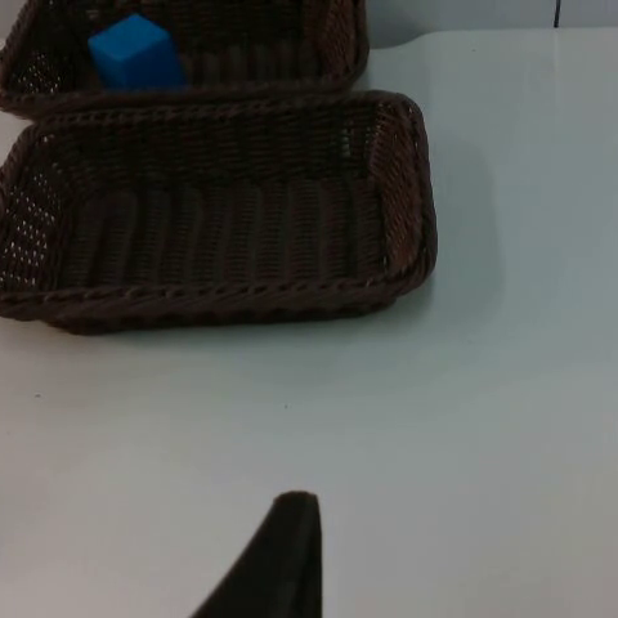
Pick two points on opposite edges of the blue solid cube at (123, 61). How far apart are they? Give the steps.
Physical size ≈ 6.4 cm
Opposite edges: (98, 71), (172, 45)
Apparent size = √((172 − 98)² + (71 − 45)²) = 78 px
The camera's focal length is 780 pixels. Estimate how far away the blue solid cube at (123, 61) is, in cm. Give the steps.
Distance from the camera = focal length × physical size ÷ apparent size = 780 × 6.4 ÷ 78 = 64.0 cm
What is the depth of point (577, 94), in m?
0.647
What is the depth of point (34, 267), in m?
0.529
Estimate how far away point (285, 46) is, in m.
0.704
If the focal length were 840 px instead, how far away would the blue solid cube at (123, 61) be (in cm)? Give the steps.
Distance from the camera = focal length × physical size ÷ apparent size = 840 × 6.4 ÷ 78 = 68.9 cm
